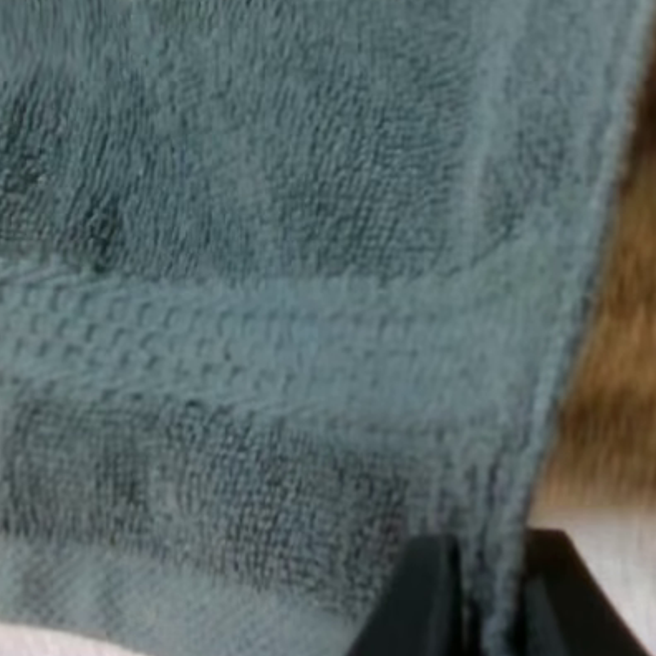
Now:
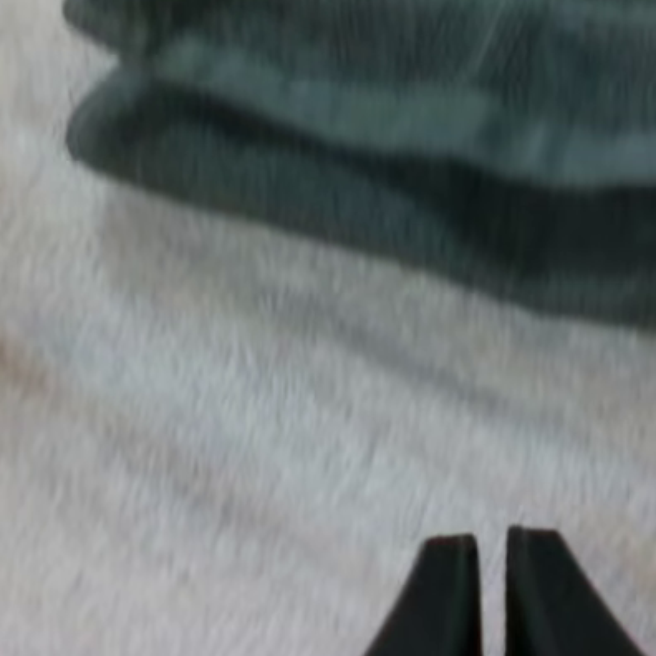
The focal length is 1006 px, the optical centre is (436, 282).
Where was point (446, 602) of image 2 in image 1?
on the gripper
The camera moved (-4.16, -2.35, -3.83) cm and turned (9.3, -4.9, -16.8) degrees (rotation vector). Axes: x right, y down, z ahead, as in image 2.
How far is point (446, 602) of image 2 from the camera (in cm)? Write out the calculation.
Match in image 1: it moves with the camera, so can't triangulate
Depth by eye: about 8.3 cm
